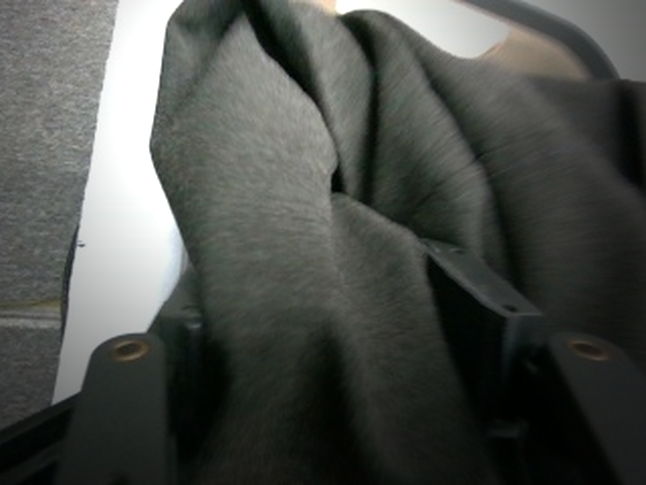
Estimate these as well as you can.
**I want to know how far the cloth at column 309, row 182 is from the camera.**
The cloth at column 309, row 182 sits about 10.0 centimeters away.

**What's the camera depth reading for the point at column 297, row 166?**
10.1 centimeters.

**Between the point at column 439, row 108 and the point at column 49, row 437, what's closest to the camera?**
The point at column 49, row 437.

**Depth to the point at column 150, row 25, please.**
Its depth is about 20.3 centimeters.

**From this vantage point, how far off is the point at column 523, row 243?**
The point at column 523, row 243 sits about 13.1 centimeters away.

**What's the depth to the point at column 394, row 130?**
That's 13.2 centimeters.

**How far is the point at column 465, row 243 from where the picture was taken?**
I'd say 11.8 centimeters.

